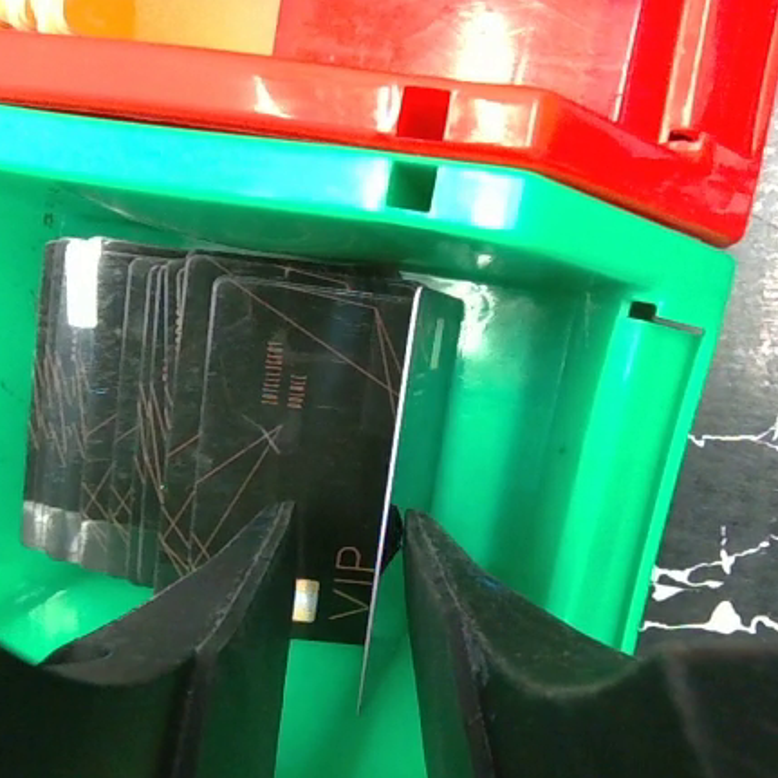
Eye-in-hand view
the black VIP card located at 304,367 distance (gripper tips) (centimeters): 3.9
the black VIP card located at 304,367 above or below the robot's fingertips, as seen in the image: above
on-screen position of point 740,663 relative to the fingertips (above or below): below
